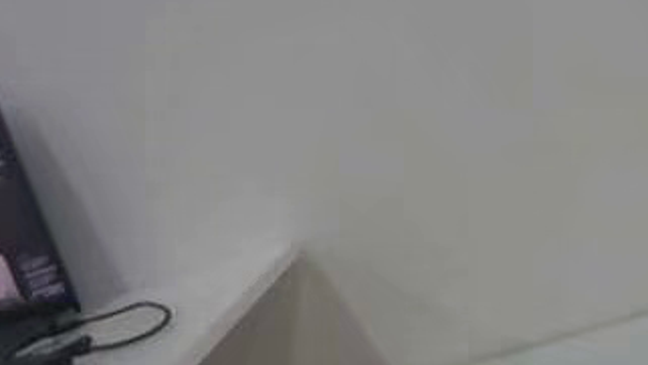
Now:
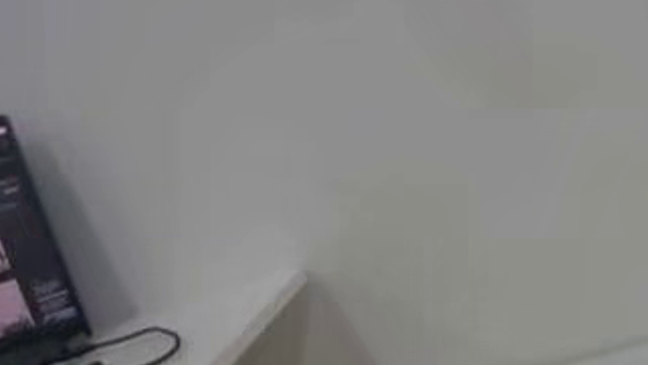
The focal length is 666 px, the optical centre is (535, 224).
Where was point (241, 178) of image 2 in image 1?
[230, 152]
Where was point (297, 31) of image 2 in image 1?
[286, 2]
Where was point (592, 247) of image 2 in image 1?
[585, 221]
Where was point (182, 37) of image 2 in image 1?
[169, 8]
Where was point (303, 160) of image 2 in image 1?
[294, 133]
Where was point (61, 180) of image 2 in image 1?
[47, 154]
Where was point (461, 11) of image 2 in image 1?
out of view
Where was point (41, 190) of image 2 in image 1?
[27, 165]
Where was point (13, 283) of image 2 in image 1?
out of view
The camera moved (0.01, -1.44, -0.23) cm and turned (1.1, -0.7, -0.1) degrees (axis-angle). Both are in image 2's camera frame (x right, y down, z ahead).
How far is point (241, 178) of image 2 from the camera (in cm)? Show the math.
In image 1: (230, 152)
Lens distortion: small
Without the rotation = (230, 152) rotated by (-1.1, 0.7, 0.1) degrees = (240, 165)
Shift in y = 165 − 178 = -13 px
Pixels from centre = 165 − 224 = -59 px
Depth = (focal length × move down − pixels from centre × move ahead) ÷ shift = (666 × (-1.44) − (-59) × (-0.23)) ÷ (-13) = (-959.04 − 13.57) ÷ (-13) = -972.61 ÷ (-13) = 74.8 cm
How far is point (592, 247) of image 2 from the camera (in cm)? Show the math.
In image 1: (585, 221)
Lens distortion: small
Without the rotation = (585, 221) rotated by (-1.1, 0.7, 0.1) degrees = (593, 234)
Shift in y = 234 − 247 = -13 px
Pixels from centre = 234 − 224 = 10 px
Depth = (focal length × move down − pixels from centre × move ahead) ÷ shift = (666 × (-1.44) − 10 × (-0.23)) ÷ (-13) = (-959.04 − (-2.3)) ÷ (-13) = -956.74 ÷ (-13) = 73.6 cm
